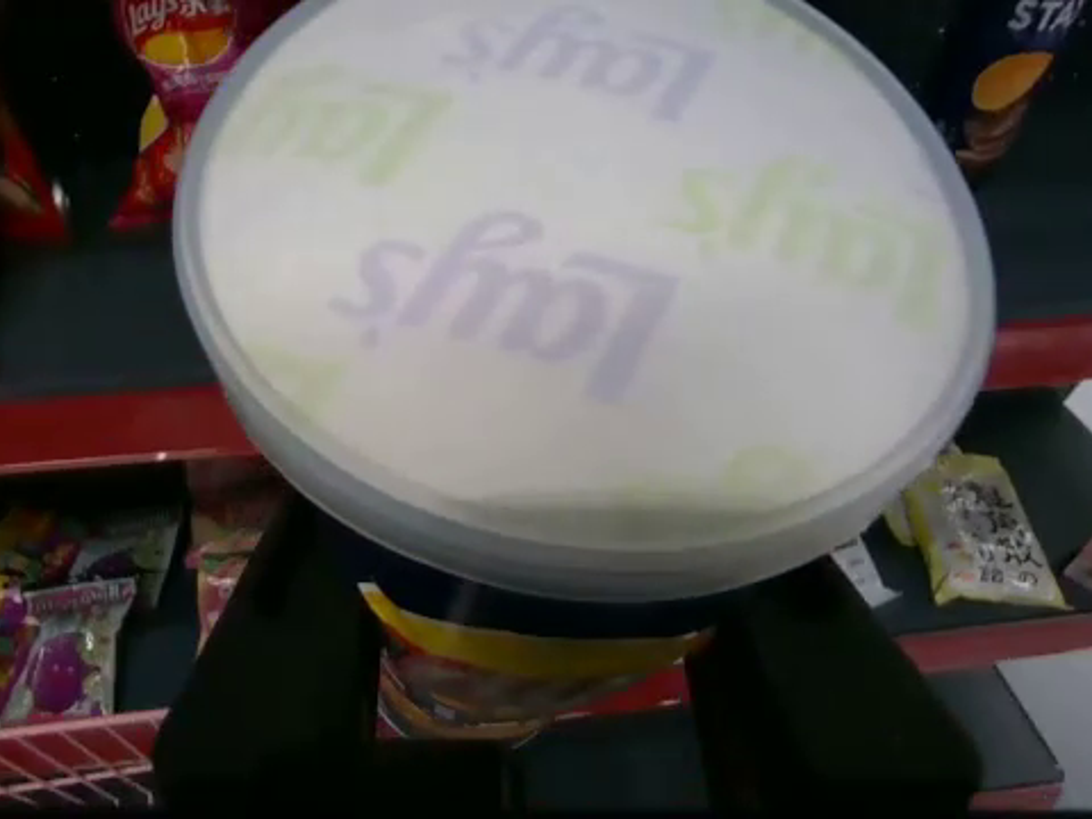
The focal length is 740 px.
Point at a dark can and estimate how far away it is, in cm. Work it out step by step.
Position in the image: (1013, 32)
Edges: (947, 42), (1034, 91)
Size in the image = √((1034 − 947)² + (91 − 42)²) = 100 px
Physical size ≈ 6.4 cm
Depth = focal length × physical size ÷ size in the image = 740 × 6.4 ÷ 100 = 47.4 cm
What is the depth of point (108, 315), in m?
0.444
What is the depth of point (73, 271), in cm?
48.2
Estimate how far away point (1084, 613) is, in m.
0.764
